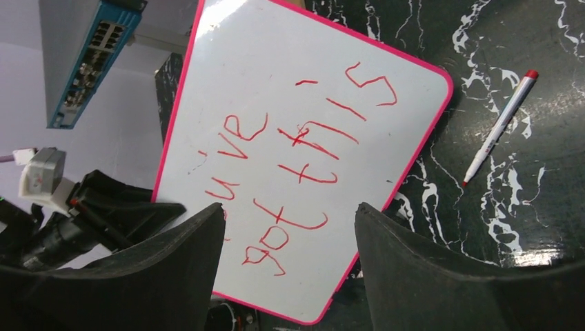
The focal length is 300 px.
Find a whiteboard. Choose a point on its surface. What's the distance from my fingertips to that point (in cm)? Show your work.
Where the fingertips would meet: at (277, 204), depth ≈ 14.9 cm
Whiteboard: at (310, 106), depth ≈ 35.9 cm
Ahead = object depth - fingertip depth = 35.9 - 14.9 = 21.0 cm
Right of the fingertips ≈ 2.8 cm
Down from the fingertips ≈ -9.2 cm
Straight-line distance = √(ahead² + right² + down²) = √(21.0² + 2.8² + (-9.2)²) = 23.1 cm
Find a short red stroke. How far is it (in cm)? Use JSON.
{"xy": [383, 77], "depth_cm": 33.9}
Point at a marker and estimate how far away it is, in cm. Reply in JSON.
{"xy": [525, 85], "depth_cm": 30.1}
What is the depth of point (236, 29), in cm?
33.8
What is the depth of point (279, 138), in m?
0.38
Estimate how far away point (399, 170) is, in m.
0.38
